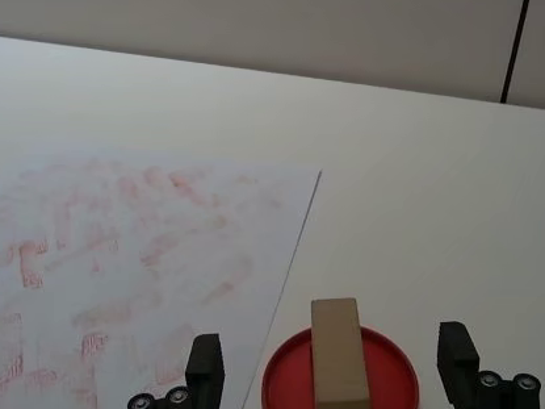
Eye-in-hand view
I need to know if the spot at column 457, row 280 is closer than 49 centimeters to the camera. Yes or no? Yes
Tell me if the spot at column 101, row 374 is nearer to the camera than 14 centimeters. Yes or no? No
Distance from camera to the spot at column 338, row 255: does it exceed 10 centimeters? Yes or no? Yes
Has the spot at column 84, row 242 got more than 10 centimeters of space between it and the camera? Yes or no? Yes
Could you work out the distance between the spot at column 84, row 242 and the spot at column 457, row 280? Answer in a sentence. In the real scene, the spot at column 84, row 242 and the spot at column 457, row 280 are separated by 20.7 centimeters, point to point.
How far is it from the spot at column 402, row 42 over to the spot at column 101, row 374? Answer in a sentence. distance from the spot at column 402, row 42 to the spot at column 101, row 374 is roughly 33.1 centimeters
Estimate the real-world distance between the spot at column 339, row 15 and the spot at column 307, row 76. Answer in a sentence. distance from the spot at column 339, row 15 to the spot at column 307, row 76 is roughly 6.4 centimeters
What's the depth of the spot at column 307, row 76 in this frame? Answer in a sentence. In camera coordinates, the spot at column 307, row 76 has a depth of 46.8 centimeters.
